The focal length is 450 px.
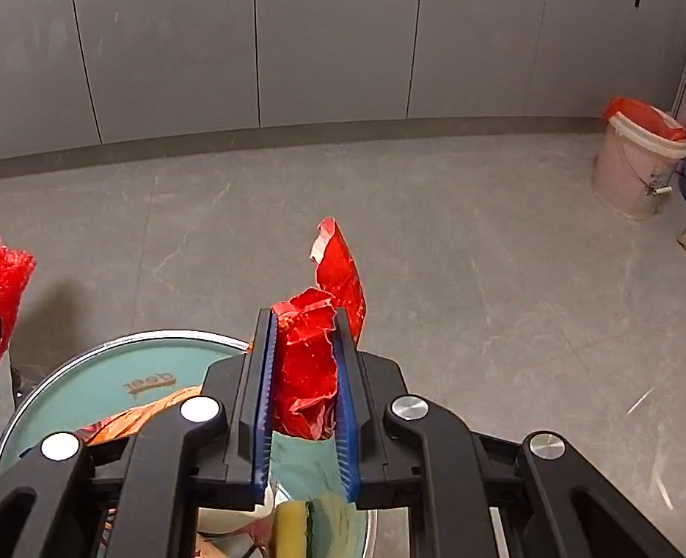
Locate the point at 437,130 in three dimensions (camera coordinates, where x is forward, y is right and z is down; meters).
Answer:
(1.240, 0.279, -0.419)

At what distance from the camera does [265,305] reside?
819mm

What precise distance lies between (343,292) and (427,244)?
853mm

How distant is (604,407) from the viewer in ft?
2.28

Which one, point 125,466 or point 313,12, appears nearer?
point 125,466

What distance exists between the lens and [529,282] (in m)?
0.90

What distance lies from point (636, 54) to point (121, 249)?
1.68 meters

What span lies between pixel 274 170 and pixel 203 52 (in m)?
0.34

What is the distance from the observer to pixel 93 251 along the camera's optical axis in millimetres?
871

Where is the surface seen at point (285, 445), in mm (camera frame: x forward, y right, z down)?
(343, -43, 133)

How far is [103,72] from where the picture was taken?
883mm

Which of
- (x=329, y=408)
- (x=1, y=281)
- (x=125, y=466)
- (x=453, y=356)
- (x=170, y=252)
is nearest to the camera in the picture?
(x=125, y=466)

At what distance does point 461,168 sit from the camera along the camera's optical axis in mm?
1173

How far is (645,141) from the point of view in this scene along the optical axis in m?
0.90

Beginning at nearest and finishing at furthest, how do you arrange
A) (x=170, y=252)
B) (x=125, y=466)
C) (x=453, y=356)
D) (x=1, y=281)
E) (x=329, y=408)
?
(x=125, y=466) < (x=329, y=408) < (x=1, y=281) < (x=453, y=356) < (x=170, y=252)

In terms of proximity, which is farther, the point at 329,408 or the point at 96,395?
the point at 96,395

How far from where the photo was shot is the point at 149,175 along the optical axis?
1.07 metres

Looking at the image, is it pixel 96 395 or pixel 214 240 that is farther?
pixel 214 240

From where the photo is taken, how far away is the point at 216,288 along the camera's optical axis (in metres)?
0.84

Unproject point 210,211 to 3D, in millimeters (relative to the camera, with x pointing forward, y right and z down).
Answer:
(991, -299, -151)

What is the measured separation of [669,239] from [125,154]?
150.6 cm

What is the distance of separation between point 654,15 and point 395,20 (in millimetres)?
991

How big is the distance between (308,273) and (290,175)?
33.3cm
